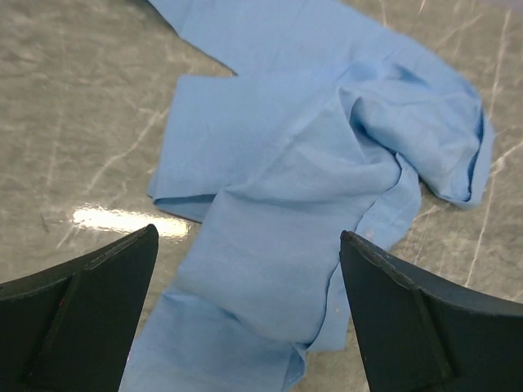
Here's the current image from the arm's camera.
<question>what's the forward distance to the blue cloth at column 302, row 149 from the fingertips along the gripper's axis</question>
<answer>5.0 inches</answer>
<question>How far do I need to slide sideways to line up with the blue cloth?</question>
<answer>1.6 inches to the right</answer>
